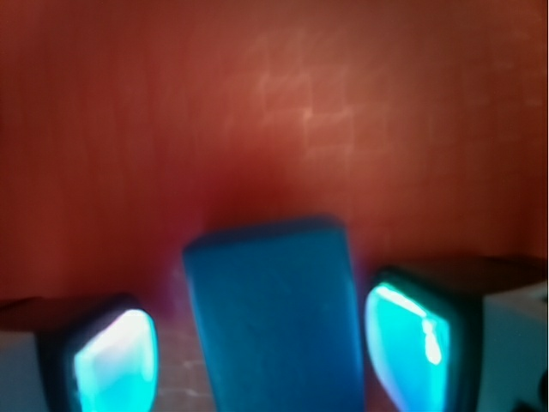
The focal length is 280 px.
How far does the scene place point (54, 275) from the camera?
0.284 ft

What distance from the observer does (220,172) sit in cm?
8.1

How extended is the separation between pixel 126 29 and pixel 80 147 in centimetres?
3.6

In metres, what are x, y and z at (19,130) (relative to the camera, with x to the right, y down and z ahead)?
(-0.075, -0.024, 0.081)

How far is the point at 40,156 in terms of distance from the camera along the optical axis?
8.2cm

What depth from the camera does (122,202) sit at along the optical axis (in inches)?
3.27

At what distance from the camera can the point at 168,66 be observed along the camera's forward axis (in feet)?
0.254

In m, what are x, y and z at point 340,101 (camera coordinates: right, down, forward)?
(0.022, -0.030, 0.077)

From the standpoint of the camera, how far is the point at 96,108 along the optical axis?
0.080 meters

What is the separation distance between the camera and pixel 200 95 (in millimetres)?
78

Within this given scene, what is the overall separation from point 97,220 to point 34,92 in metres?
0.043

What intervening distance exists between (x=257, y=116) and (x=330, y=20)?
0.033 meters

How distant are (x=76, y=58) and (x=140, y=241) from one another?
57 millimetres

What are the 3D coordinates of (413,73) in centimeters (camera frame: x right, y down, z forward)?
(4.3, -3.8, 7.6)

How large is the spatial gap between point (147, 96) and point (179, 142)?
0.053 ft

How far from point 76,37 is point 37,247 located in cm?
6.6

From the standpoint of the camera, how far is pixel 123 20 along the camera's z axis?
0.249 ft

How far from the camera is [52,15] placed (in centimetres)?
7.6
